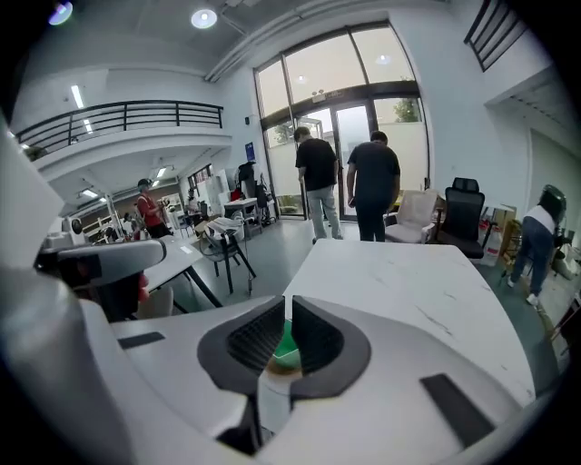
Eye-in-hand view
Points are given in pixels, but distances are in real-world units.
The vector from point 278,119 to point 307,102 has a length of 2.7 feet.
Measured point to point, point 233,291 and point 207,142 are 12.0 feet apart.
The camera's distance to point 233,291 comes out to 4.8 feet.
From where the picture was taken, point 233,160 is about 11.9 feet away.
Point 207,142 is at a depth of 9.6 feet.
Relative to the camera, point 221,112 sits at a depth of 10.4 feet.
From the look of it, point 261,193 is 10.1 feet from the camera.
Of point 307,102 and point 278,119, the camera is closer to point 307,102.
